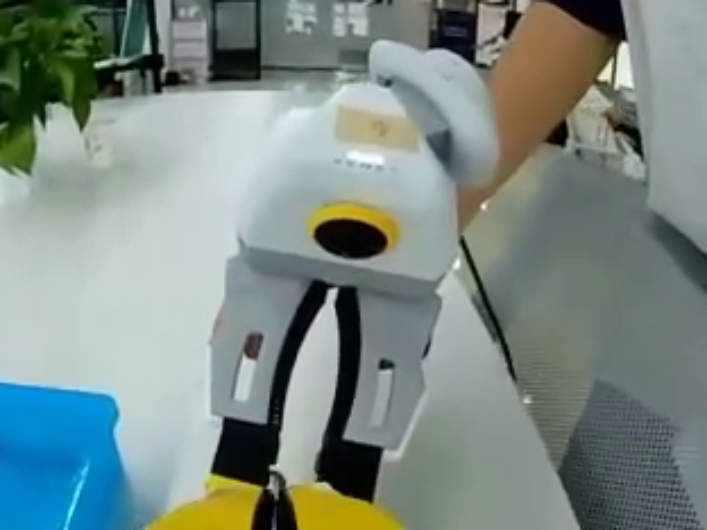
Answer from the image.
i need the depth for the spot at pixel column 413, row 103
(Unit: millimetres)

About 156 millimetres

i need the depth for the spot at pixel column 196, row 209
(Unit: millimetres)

About 583 millimetres

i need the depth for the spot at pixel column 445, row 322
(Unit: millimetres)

About 397 millimetres

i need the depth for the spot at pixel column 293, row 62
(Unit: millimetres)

About 5551 millimetres

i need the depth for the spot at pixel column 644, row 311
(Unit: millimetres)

About 292 millimetres

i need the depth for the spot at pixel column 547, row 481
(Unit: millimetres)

About 251 millimetres

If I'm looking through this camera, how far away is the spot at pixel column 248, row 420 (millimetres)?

About 162 millimetres

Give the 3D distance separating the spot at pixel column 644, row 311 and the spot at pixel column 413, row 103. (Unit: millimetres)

About 247 millimetres

